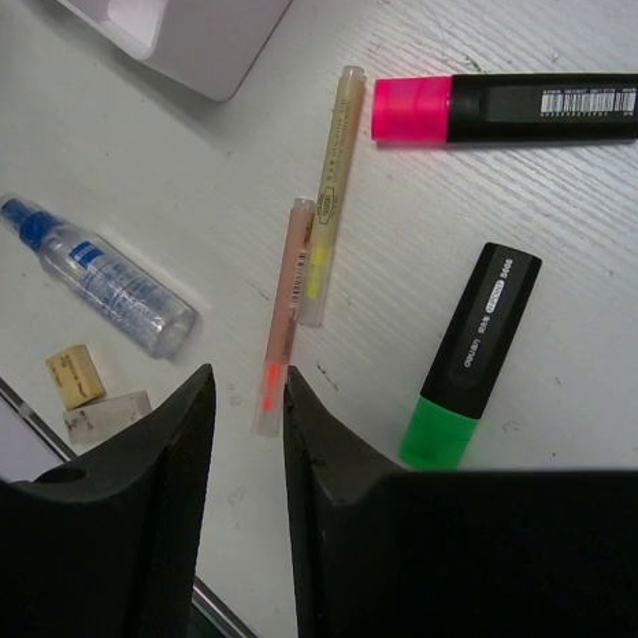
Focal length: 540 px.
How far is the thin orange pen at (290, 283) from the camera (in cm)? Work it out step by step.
True size ≈ 12.1 cm
Edges: (264, 434), (306, 199)
Apparent size = sqrt((306 - 264)^2 + (434 - 199)^2) = 239 px
Depth = focal length * true size / apparent size = 540 * 12.1 / 239 = 27.3 cm
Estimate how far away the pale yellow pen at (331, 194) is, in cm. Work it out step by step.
True size ≈ 12.0 cm
Edges: (307, 325), (355, 68)
Apparent size = sqrt((355 - 307)^2 + (325 - 68)^2) = 261 px
Depth = focal length * true size / apparent size = 540 * 12.0 / 261 = 24.8 cm
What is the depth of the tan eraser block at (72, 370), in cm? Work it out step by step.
True size ≈ 3.2 cm
Edges: (64, 351), (86, 401)
Apparent size = sqrt((86 - 64)^2 + (401 - 351)^2) = 55 px
Depth = focal length * true size / apparent size = 540 * 3.2 / 55 = 31.4 cm
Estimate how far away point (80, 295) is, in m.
0.28
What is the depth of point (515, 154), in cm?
22.5
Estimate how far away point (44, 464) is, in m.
0.34
